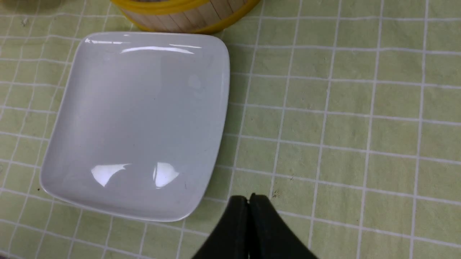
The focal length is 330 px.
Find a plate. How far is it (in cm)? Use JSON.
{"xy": [137, 119], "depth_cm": 42.8}
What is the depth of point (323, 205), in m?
0.34
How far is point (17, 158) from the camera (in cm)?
47.0
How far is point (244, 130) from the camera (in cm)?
38.9
